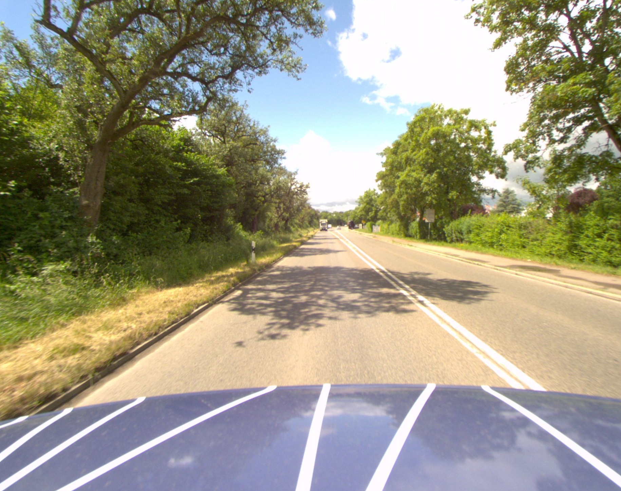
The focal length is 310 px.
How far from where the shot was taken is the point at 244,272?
10.9 m

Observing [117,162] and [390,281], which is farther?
[117,162]

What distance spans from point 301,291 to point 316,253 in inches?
437

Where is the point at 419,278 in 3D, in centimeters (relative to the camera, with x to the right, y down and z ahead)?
(338, 103, 944)

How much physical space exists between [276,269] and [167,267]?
411 centimetres

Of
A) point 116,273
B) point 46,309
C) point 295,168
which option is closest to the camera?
point 46,309

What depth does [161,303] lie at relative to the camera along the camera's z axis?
7.11 m

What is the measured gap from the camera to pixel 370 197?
66.8 m

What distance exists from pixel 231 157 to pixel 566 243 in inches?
670

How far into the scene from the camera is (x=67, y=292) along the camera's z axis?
6.64 m

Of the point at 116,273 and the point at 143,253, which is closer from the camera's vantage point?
the point at 116,273

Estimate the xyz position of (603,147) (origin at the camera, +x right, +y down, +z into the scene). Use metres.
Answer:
(11.90, -3.96, 11.71)

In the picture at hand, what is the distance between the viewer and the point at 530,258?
13.2 meters

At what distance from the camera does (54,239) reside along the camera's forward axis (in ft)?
25.6

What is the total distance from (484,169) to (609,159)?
17.8 meters

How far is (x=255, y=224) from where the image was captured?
30515 millimetres

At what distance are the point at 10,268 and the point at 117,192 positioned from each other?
477 centimetres

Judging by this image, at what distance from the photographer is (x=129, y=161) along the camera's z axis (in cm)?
1202

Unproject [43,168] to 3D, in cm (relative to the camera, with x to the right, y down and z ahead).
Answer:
(-800, -234, 968)

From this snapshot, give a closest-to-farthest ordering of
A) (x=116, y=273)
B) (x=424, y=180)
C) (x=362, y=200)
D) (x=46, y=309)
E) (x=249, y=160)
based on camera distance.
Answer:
(x=46, y=309), (x=116, y=273), (x=249, y=160), (x=424, y=180), (x=362, y=200)

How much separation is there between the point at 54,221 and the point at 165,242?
3.66 meters

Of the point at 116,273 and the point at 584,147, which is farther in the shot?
the point at 584,147

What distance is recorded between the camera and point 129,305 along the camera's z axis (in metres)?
7.33
